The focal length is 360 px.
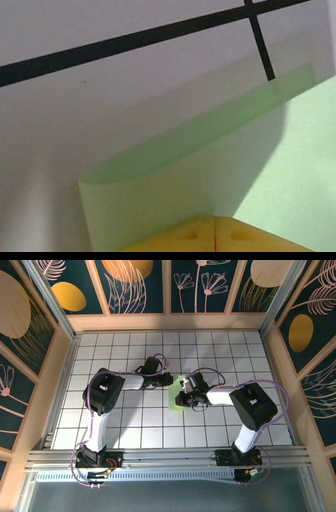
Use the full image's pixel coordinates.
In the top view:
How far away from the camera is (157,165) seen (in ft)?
0.30

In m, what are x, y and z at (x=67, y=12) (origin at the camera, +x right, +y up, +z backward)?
(-0.023, 0.026, -0.083)

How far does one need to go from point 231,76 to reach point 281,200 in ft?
0.14

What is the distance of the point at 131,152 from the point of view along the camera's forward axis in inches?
3.53

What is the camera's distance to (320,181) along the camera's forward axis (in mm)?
124

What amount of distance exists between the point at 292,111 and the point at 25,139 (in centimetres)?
7.9

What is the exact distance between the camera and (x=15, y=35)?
0.08 meters

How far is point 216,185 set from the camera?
98 millimetres

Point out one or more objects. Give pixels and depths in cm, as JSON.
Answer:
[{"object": "sheet", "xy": [299, 148], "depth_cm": 11.7}]

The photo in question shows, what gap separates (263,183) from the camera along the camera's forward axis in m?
0.11

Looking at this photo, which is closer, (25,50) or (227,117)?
(25,50)

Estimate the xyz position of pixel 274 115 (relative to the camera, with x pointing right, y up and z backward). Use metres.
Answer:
(0.033, 0.003, -0.109)

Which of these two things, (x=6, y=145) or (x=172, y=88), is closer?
(x=6, y=145)

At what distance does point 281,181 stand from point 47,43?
0.256ft

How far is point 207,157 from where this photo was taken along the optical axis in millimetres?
95

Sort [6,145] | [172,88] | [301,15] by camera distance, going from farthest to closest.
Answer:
[301,15], [172,88], [6,145]

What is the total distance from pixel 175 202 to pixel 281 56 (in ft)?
0.21

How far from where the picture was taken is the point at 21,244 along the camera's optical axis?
3.02 inches
